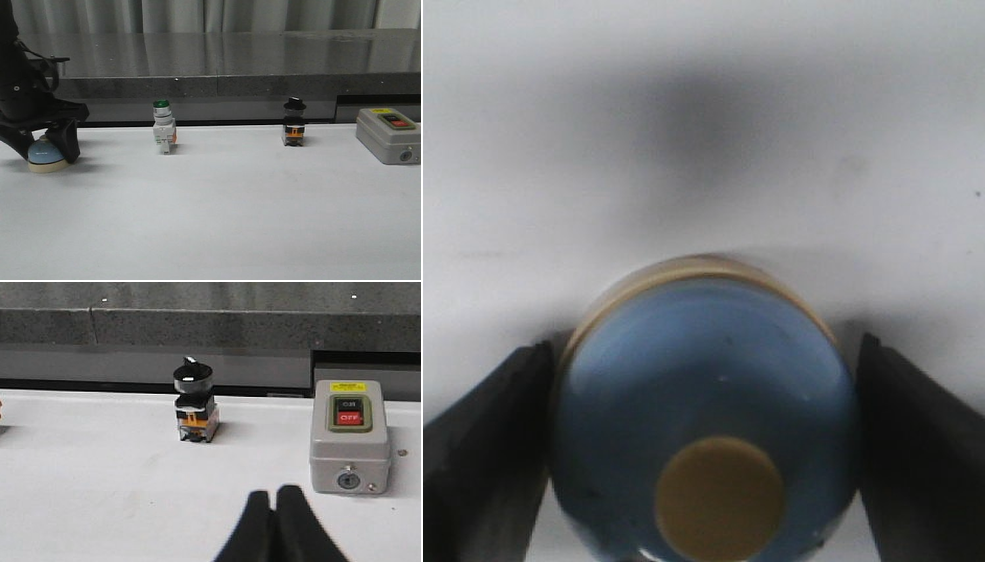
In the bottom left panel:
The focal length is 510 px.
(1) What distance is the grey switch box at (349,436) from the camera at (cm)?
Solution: Approximately 37.9 cm.
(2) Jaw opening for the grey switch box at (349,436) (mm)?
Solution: About 57 mm, judging by the image.
